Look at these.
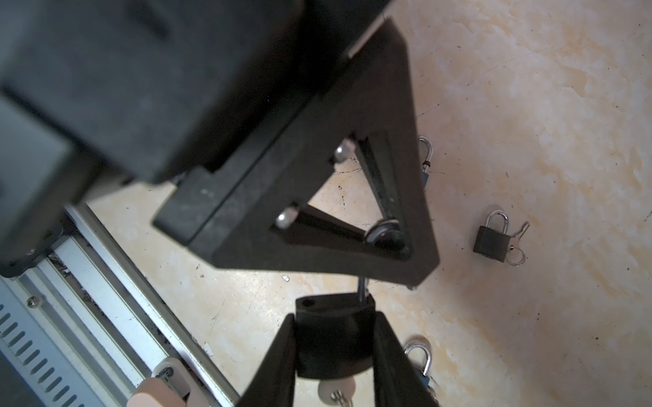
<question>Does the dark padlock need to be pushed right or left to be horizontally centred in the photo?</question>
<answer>Left</answer>
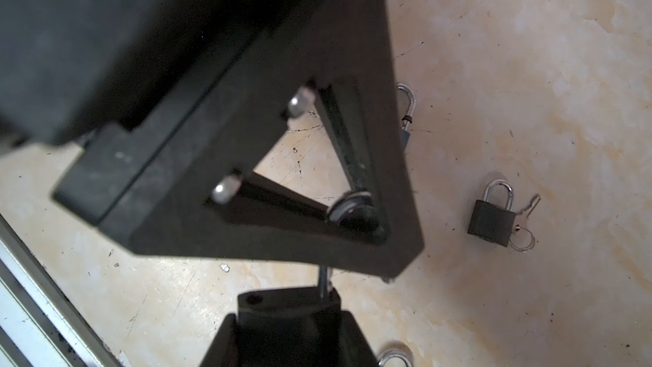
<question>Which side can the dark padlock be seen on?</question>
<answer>Right</answer>
